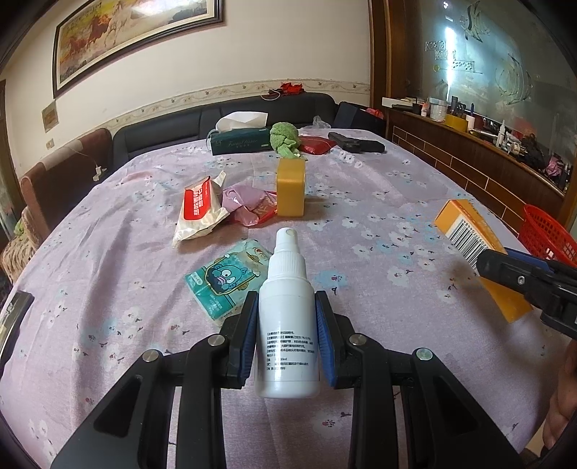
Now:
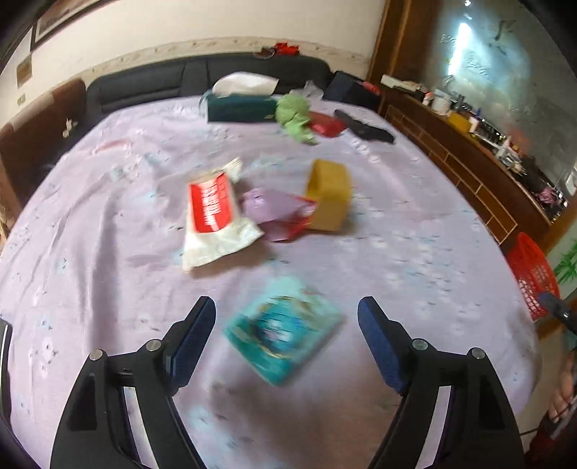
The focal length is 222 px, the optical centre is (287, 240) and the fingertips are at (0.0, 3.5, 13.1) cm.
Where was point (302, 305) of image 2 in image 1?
[249, 257]
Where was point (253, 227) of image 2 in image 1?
[225, 212]
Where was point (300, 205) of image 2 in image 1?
[265, 195]
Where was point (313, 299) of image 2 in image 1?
[261, 254]
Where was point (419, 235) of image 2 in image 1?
[397, 216]
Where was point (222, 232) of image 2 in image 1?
[203, 219]
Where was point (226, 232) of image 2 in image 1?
[206, 218]
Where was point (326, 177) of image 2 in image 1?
[284, 168]
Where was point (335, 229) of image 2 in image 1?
[303, 215]
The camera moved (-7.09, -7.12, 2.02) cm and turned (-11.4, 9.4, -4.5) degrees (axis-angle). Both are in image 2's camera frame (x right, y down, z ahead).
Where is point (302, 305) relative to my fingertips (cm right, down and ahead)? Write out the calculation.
In image 1: (249, 257)
Lens distortion: small
Without the rotation = (249, 257) rotated by (11.4, -9.4, 4.5) degrees = (210, 208)
Shift in y = 208 − 305 = -97 px
Pixels from centre = 208 − 240 = -32 px
Depth = (focal length × move down − pixels from centre × move ahead) ÷ shift = (222 × (-7.12) − (-32) × 2.02) ÷ (-97) = (-1580.64 − (-64.64)) ÷ (-97) = -1516 ÷ (-97) = 15.6 cm
Right of the camera = (x − centre x) × depth ÷ focal length = (302 − 287) × 15.6 ÷ 222 = 1.1 cm
Down from the camera = (y − centre y) × depth ÷ focal length = (305 − 240) × 15.6 ÷ 222 = 4.6 cm
Offset = (right, down, depth) − fingertips = (1.1, 4.6, 15.6) − (0.0, 3.5, 13.1) = (1.1, 1.1, 2.5) cm
Is that point where the fingertips would close? no
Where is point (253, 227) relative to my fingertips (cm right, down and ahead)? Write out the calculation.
In image 1: (225, 212)
Lens distortion: small
Without the rotation = (225, 212) rotated by (11.4, -9.4, 4.5) degrees = (184, 155)
Shift in y = 155 − 227 = -72 px
Pixels from centre = 155 − 240 = -85 px
Depth = (focal length × move down − pixels from centre × move ahead) ÷ shift = (222 × (-7.12) − (-85) × 2.02) ÷ (-72) = (-1580.64 − (-171.7)) ÷ (-72) = -1408.94 ÷ (-72) = 19.6 cm
Right of the camera = (x − centre x) × depth ÷ focal length = (253 − 287) × 19.6 ÷ 222 = -3.0 cm
Down from the camera = (y − centre y) × depth ÷ focal length = (227 − 240) × 19.6 ÷ 222 = -1.1 cm
Offset = (right, down, depth) − fingertips = (-3.0, -1.1, 19.6) − (0.0, 3.5, 13.1) = (-3.0, -4.6, 6.5) cm
Is that point where the fingertips would close? no
